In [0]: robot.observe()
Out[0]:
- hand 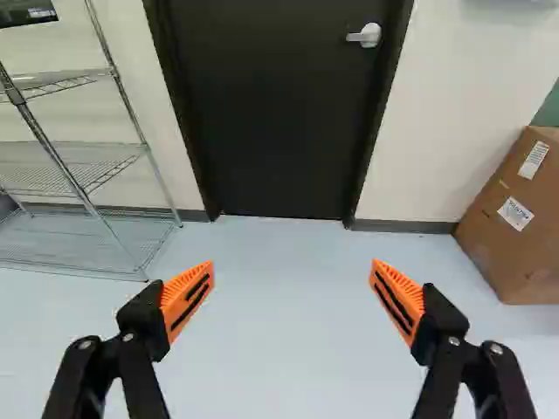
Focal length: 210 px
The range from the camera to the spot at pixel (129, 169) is 1218 millimeters.
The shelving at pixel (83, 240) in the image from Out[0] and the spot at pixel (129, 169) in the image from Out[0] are 515 millimeters apart.
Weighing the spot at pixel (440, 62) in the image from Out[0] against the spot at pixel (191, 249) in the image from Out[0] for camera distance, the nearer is the spot at pixel (440, 62) in the image from Out[0].
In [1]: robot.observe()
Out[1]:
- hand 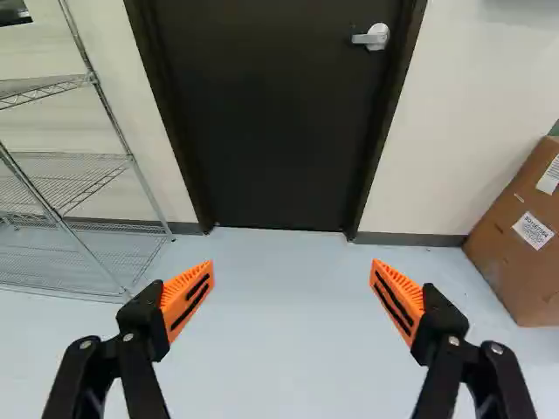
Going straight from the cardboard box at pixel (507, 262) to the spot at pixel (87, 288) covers 2032 millimeters.
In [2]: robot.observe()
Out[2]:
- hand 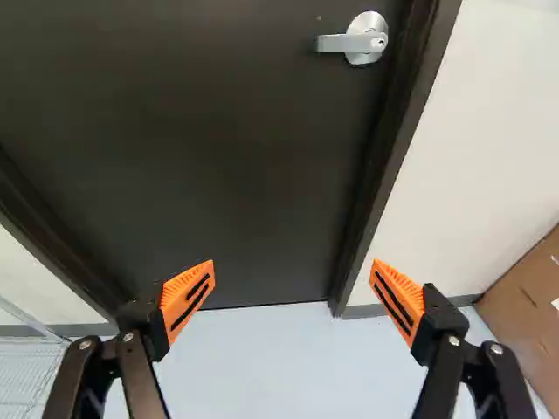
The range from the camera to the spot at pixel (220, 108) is 455 millimeters.
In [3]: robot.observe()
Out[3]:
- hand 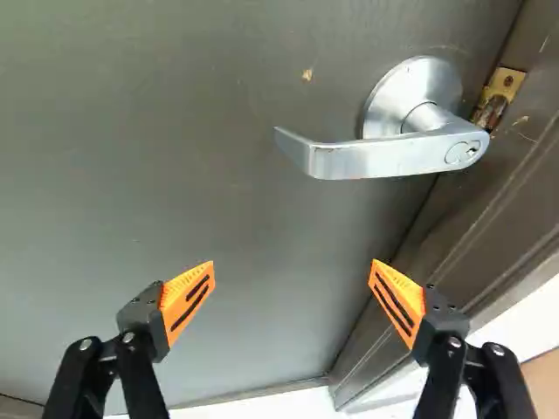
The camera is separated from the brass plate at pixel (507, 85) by 149 millimeters.
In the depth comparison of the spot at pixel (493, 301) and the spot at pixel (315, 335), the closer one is the spot at pixel (493, 301).
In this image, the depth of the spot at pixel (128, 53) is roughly 113 millimeters.
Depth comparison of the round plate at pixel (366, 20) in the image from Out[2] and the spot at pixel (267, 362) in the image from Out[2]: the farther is the spot at pixel (267, 362) in the image from Out[2].
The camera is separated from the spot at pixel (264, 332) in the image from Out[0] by 868 millimeters.
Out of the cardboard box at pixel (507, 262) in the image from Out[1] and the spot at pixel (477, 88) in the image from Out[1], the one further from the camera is the cardboard box at pixel (507, 262) in the image from Out[1].
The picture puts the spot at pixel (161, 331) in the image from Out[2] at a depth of 117 millimeters.
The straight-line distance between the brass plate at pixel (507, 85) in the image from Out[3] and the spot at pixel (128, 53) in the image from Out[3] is 255 millimeters.
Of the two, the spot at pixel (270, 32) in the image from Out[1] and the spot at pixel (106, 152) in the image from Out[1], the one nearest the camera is the spot at pixel (270, 32) in the image from Out[1].
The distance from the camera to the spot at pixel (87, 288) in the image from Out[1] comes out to 996 millimeters.
